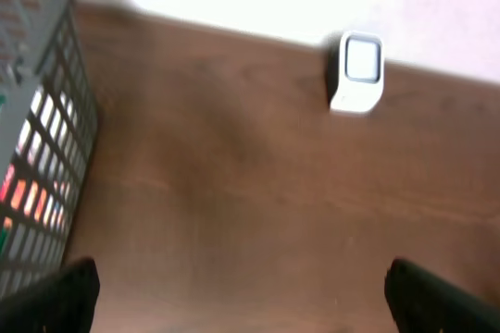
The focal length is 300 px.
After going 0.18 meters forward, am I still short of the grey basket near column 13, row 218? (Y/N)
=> N.
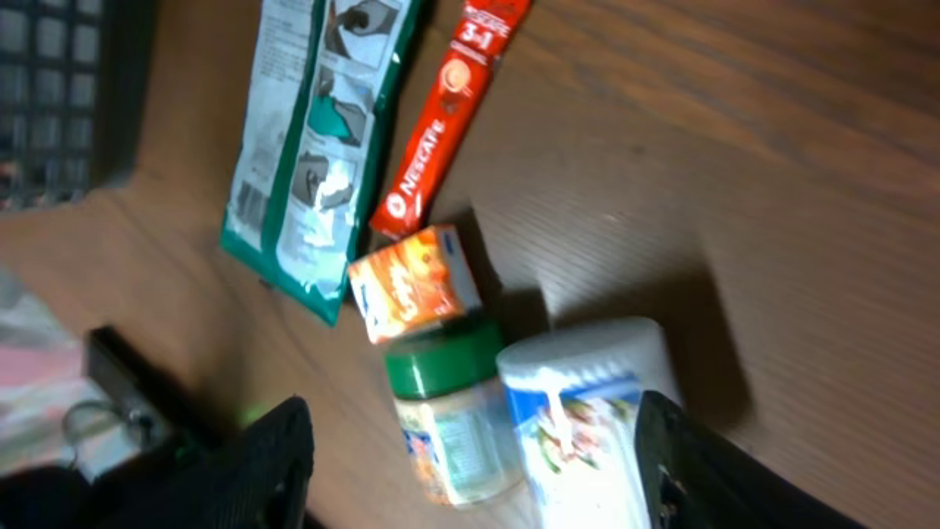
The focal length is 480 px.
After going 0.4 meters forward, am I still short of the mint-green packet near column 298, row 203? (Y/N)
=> N.
